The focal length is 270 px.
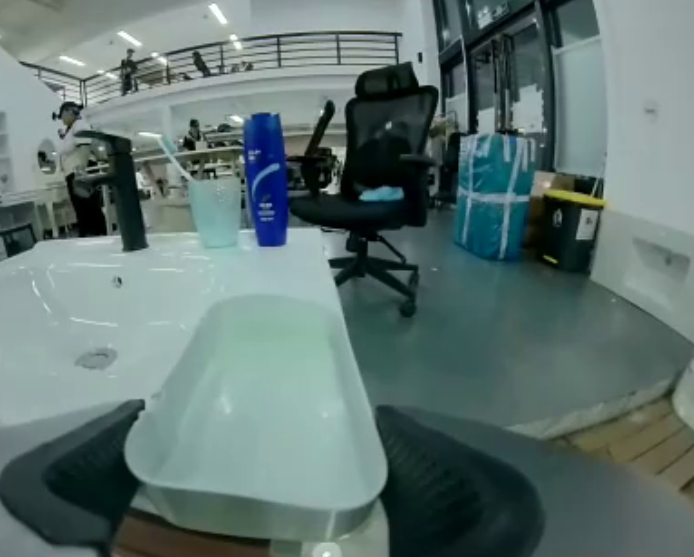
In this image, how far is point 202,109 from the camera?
4518mm

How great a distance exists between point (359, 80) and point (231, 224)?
1384 millimetres

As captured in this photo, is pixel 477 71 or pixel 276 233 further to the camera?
pixel 477 71

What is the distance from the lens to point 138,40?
3579 millimetres

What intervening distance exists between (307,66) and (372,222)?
5073 millimetres

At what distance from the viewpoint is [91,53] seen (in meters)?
3.131

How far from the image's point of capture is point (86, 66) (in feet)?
10.552

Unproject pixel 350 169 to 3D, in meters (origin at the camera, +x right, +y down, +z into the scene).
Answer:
(0.037, -0.576, 1.430)

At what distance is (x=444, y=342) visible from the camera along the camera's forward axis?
3.479 feet

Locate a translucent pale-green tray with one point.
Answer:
(258,394)

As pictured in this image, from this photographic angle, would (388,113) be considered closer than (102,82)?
Yes

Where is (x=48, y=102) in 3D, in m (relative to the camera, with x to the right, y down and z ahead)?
(-3.942, -2.557, 1.899)

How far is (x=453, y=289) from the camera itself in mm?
1517

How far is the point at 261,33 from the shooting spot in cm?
418.6

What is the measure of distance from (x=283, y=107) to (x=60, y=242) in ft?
20.195

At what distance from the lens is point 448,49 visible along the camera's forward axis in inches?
146.87

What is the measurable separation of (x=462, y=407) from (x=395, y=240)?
1786 millimetres

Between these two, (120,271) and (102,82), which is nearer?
(120,271)
